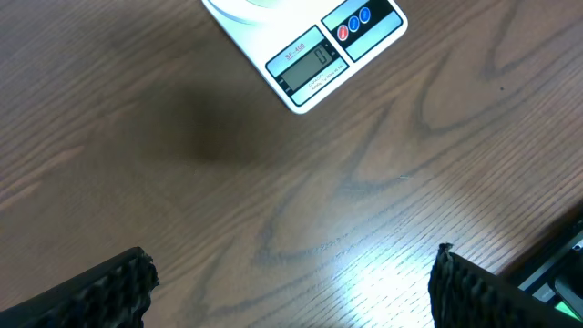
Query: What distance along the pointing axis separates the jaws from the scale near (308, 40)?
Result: About 250 mm
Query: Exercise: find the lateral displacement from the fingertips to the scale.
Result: Right 15 mm
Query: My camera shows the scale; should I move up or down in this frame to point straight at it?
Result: Up
